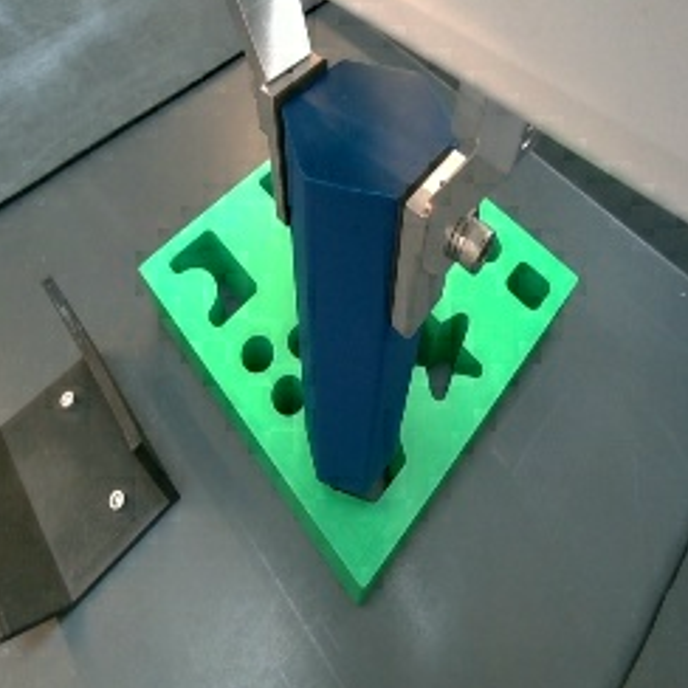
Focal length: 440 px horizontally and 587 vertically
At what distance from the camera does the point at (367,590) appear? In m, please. 0.255
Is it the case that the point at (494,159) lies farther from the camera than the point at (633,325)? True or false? False.
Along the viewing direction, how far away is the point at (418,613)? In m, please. 0.277
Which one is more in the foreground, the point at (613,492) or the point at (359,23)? point at (613,492)
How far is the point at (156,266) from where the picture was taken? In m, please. 0.317
